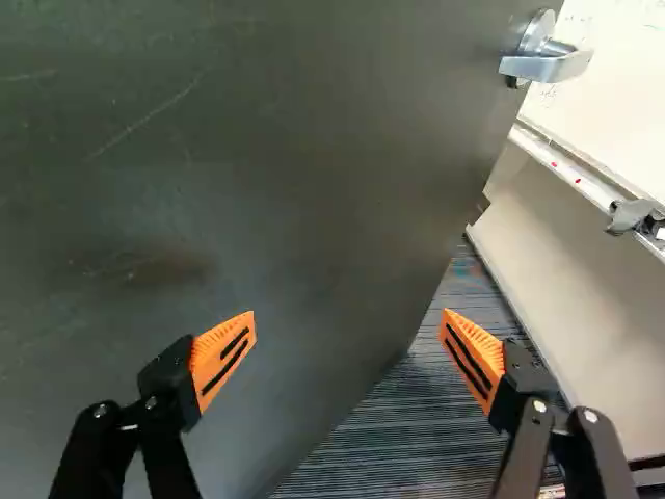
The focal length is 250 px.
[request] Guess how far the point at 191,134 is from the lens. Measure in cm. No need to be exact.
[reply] 14 centimeters
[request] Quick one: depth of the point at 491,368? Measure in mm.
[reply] 119 millimeters
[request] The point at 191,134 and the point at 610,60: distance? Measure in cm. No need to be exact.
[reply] 111 centimeters
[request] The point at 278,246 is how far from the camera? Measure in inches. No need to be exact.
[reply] 9 inches
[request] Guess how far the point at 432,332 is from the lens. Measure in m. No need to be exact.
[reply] 1.12 meters
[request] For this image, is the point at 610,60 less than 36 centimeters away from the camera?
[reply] No
